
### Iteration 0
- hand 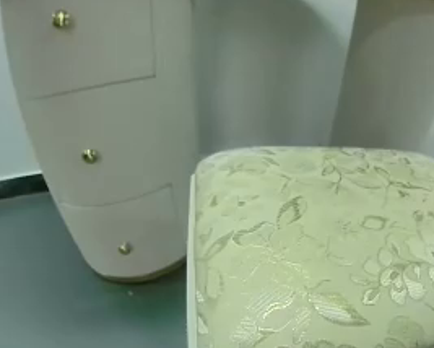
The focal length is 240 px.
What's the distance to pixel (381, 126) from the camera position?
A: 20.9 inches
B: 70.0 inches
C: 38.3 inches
A

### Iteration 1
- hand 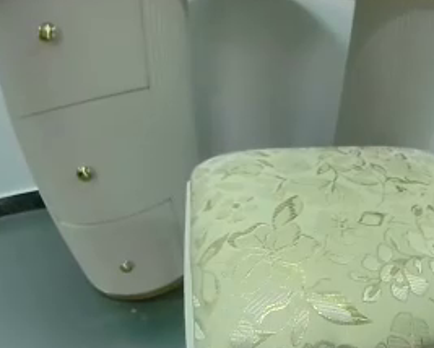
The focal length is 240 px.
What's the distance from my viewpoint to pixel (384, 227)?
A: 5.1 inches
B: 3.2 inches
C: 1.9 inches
A
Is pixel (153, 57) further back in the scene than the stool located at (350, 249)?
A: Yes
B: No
A
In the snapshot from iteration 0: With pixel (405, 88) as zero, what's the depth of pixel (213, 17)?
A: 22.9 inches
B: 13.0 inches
B
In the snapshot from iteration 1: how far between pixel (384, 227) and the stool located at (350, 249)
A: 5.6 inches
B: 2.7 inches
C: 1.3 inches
C
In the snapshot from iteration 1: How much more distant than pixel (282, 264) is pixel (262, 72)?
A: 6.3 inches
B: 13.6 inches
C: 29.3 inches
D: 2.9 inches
C
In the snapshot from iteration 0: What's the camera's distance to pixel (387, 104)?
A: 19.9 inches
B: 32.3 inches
A
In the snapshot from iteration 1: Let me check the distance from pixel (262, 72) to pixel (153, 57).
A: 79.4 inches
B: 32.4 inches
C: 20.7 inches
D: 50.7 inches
C
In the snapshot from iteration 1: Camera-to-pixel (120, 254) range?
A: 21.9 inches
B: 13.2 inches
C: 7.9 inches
A
